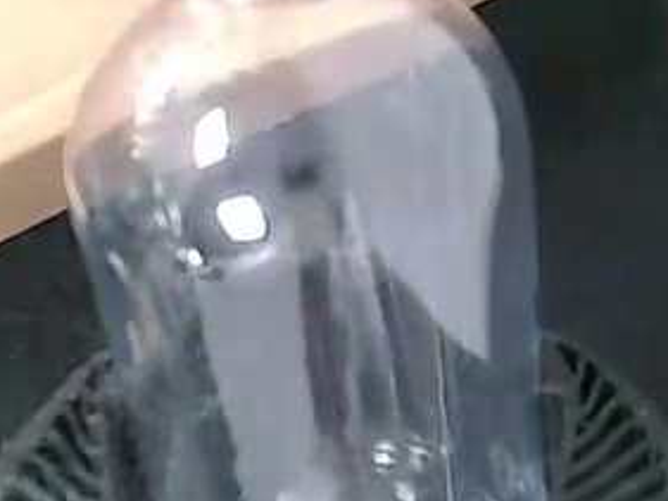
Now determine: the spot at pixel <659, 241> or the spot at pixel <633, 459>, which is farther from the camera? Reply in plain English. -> Of the spot at pixel <659, 241> and the spot at pixel <633, 459>, the one with the larger depth is the spot at pixel <659, 241>.
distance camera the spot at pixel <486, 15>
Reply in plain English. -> In this image, the depth of the spot at pixel <486, 15> is roughly 20.8 centimeters.
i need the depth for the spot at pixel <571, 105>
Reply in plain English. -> From the lens, the spot at pixel <571, 105> is about 20.7 centimeters away.
